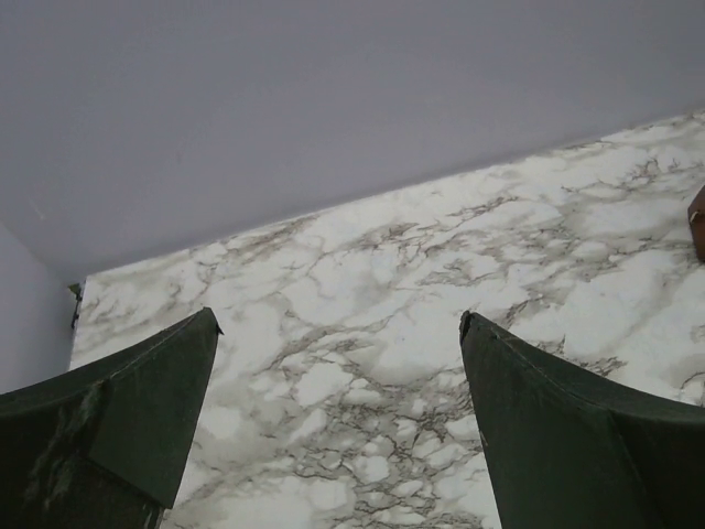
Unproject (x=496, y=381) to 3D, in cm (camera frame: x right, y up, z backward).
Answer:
(3.7, -3.0, -11.4)

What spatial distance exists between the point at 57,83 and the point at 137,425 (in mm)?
450

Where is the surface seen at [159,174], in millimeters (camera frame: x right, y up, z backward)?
(-233, 113, -509)

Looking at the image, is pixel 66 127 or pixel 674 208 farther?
pixel 674 208

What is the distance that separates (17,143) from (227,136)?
0.21 m

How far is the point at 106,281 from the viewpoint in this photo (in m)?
0.56

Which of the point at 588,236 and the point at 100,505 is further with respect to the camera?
the point at 588,236

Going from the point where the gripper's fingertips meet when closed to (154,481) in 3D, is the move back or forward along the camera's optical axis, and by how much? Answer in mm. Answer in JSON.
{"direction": "back", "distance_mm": 44}

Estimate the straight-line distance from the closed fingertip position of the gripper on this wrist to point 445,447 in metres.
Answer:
0.28

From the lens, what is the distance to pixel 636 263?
0.48 m

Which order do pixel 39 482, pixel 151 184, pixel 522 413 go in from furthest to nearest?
1. pixel 151 184
2. pixel 522 413
3. pixel 39 482

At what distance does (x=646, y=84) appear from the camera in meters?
0.61

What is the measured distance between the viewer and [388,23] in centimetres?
45.8

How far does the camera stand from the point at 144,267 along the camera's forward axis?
0.57m

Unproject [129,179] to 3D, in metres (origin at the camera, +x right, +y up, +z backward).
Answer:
(-0.265, 0.106, -0.501)

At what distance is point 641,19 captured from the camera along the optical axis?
537 millimetres

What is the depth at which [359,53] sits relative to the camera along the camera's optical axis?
1.551ft

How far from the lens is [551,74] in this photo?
1.834ft

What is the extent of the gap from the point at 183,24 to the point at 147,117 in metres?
0.10

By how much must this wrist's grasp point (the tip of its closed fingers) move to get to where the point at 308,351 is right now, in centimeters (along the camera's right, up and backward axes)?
(-4.3, -6.7, -30.7)

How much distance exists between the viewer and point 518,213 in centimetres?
55.9

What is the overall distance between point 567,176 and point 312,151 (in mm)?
353

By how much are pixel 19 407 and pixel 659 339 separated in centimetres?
50.1

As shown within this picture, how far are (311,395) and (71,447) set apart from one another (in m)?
0.36

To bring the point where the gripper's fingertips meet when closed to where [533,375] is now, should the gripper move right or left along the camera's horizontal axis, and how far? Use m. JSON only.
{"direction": "right", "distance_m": 0.044}

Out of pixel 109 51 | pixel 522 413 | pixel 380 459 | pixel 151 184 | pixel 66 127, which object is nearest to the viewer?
pixel 522 413
